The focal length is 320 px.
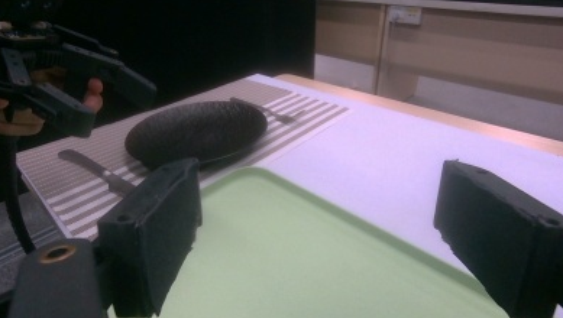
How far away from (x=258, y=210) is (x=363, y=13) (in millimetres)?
1256

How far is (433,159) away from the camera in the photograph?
0.430 m

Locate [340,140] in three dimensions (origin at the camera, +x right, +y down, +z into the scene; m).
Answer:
(0.091, -0.028, 0.482)

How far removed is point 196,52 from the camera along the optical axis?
74.7 cm

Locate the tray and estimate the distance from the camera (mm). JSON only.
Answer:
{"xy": [287, 255], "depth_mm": 301}

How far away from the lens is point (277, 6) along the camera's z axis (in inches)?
36.40

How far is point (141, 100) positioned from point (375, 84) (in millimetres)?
1307

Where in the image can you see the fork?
(265, 110)

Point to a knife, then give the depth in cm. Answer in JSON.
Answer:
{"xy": [91, 169], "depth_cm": 43.8}

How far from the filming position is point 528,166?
40.9cm

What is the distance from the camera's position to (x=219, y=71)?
806 mm

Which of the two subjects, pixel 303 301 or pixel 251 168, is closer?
pixel 303 301

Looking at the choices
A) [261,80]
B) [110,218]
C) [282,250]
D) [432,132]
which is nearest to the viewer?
[110,218]

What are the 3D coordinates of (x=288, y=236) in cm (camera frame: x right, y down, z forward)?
(0.8, 7.9, 32.1)

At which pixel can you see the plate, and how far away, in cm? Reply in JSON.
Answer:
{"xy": [197, 132], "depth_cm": 50.9}

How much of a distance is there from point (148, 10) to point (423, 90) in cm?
111.1

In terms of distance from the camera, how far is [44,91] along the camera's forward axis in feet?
0.680

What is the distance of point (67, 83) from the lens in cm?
28.0

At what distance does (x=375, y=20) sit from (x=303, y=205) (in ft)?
3.991

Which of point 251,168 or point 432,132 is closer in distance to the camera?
point 251,168

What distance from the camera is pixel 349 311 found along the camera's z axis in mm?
252
